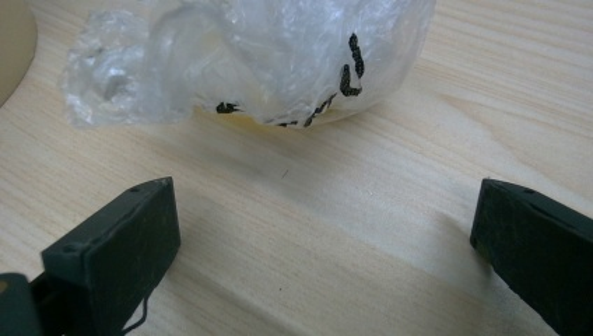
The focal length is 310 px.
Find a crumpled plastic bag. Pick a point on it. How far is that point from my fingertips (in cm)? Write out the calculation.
Where the fingertips would meet: pixel (320, 185), depth ≈ 11.2 cm
Crumpled plastic bag: pixel (266, 59), depth ≈ 7.4 cm
Forward = object depth − fingertip depth = 7.4 − 11.2 = -3.8 cm
Right of the fingertips ≈ -1.6 cm
Down from the fingertips ≈ -3.3 cm
Distance = √(forward² + right² + down²) = √((-3.8)² + (-1.6)² + (-3.3)²) = 5.3 cm
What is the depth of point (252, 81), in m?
0.075
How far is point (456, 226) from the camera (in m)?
0.101
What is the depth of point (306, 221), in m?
0.102
